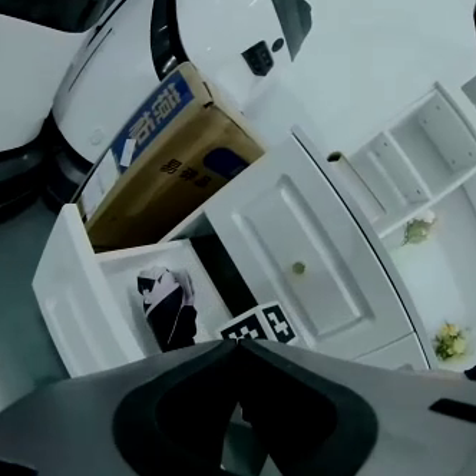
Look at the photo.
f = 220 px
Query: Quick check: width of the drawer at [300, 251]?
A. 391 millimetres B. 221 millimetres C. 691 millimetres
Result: B
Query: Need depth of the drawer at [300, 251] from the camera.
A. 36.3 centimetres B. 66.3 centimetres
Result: A
